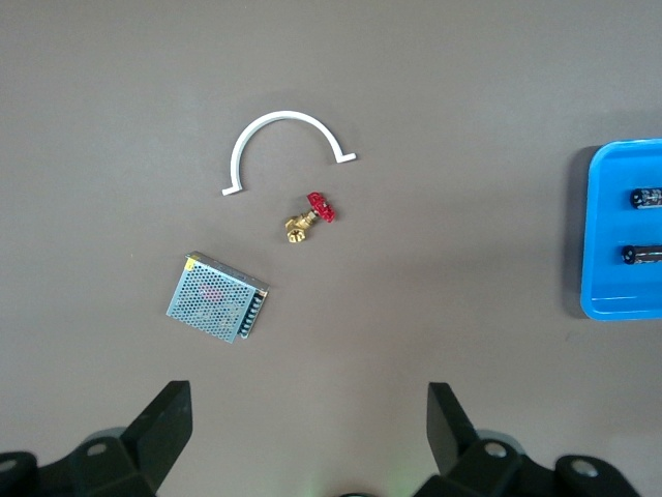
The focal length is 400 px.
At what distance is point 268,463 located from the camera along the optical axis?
2.282 feet

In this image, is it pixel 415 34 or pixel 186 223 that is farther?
pixel 186 223

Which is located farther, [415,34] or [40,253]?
[40,253]

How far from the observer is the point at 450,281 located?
62.6 centimetres

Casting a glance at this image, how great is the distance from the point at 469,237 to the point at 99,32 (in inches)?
24.11

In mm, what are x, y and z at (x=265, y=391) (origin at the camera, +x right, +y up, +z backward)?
(-115, -232, -669)

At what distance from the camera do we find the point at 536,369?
0.654 metres

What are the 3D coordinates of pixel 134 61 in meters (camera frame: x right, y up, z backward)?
(-0.286, 0.274, -0.569)

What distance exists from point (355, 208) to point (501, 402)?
0.406 m

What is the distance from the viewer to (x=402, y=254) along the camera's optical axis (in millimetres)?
619

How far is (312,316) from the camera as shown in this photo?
64.1cm

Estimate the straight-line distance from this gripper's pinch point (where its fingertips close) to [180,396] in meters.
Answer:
0.051

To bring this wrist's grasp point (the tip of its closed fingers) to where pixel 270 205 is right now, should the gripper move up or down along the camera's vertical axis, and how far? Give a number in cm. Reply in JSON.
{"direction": "up", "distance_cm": 13.4}

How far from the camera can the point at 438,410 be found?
0.134m

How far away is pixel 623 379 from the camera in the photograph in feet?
2.150

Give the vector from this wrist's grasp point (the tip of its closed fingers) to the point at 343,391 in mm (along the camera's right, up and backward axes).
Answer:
(26, -169, -502)

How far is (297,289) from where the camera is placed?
2.076 ft

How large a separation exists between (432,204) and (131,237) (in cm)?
46.6

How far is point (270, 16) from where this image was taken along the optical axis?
55.6 centimetres

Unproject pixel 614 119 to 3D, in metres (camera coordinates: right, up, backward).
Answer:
(0.406, 0.193, -0.575)

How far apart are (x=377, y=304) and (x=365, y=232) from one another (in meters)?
0.117

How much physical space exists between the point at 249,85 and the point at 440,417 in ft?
1.819

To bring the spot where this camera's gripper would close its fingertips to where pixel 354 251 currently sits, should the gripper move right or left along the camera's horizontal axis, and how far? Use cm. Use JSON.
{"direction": "right", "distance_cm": 4.1}

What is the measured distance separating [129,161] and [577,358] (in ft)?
2.529

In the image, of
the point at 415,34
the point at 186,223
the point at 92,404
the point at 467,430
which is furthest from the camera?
the point at 92,404

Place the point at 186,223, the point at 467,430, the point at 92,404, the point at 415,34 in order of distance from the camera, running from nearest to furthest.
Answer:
the point at 467,430, the point at 415,34, the point at 186,223, the point at 92,404

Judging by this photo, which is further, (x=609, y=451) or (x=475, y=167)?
(x=609, y=451)
